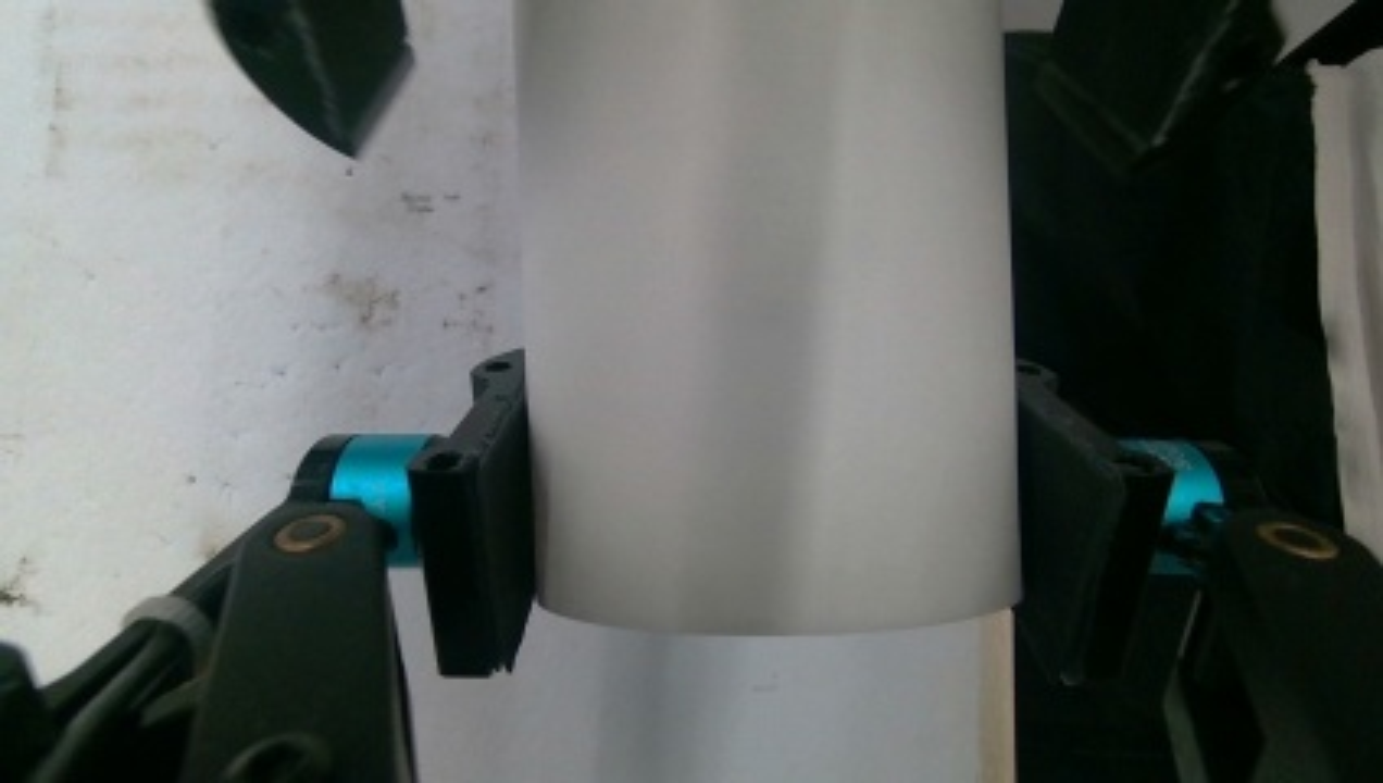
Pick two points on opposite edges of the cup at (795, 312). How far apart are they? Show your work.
Real span ≈ 4.8 cm
Opposite edges: (528, 322), (1010, 305)
Apparent span = √((1010 - 528)² + (322 - 305)²) = 482 px
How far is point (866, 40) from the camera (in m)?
0.061
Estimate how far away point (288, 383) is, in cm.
19.1
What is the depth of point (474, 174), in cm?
20.0
